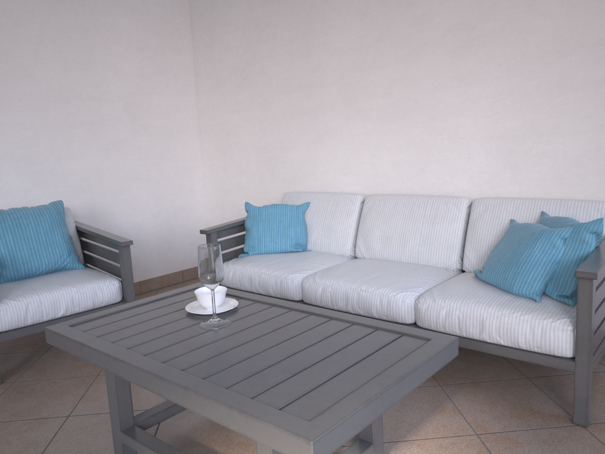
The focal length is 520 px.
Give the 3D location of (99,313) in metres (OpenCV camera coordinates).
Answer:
(-0.79, 0.33, 2.04)

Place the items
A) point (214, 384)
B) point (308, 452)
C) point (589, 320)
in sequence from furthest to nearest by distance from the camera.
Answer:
point (589, 320) → point (214, 384) → point (308, 452)

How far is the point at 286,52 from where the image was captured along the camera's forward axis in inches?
143

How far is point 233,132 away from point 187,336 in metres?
2.60

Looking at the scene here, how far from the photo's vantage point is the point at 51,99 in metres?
3.44

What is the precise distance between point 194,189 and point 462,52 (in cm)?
243

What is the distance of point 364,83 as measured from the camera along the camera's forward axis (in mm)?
3262

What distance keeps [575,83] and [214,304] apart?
199cm

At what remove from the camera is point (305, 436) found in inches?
43.6

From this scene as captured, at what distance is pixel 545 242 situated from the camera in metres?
2.17

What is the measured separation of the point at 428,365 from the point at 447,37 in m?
2.05

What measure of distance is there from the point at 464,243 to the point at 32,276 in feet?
7.82

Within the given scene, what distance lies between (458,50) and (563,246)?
1.27 meters

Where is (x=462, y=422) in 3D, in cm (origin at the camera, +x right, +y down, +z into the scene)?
(61, 75, 201)

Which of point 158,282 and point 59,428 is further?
point 158,282

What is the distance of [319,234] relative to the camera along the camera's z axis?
129 inches

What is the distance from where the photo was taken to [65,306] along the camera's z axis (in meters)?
2.74

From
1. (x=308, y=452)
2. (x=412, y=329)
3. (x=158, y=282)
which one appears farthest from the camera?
(x=158, y=282)

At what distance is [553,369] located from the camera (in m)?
2.41

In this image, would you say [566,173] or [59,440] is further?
[566,173]

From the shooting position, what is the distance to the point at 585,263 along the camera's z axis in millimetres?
1906

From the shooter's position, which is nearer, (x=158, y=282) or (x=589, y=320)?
(x=589, y=320)

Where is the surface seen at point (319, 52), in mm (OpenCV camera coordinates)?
(115, -1149, 3449)
